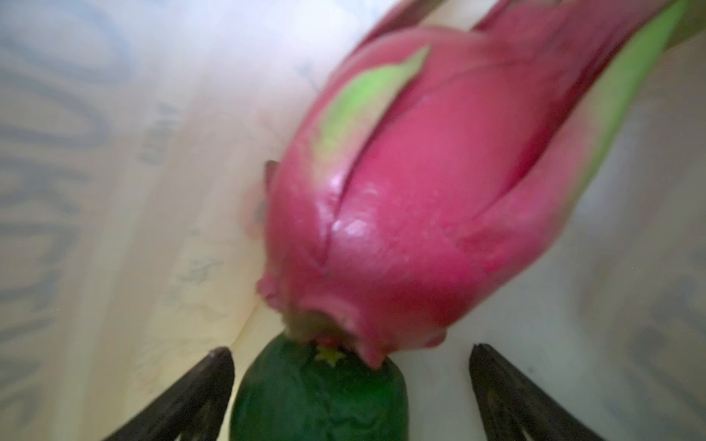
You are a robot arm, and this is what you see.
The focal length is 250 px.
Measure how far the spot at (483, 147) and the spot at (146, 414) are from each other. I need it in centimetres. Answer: About 10.3 centimetres apart.
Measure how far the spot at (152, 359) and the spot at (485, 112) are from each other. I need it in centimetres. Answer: About 17.1 centimetres apart.
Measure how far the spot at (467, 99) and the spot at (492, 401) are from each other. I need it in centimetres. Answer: About 8.8 centimetres apart.
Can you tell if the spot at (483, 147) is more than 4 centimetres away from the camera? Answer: Yes.
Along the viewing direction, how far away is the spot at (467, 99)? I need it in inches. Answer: The camera is 2.2 inches from the spot at (467, 99).
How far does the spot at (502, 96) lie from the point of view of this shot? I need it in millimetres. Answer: Looks like 57 millimetres.
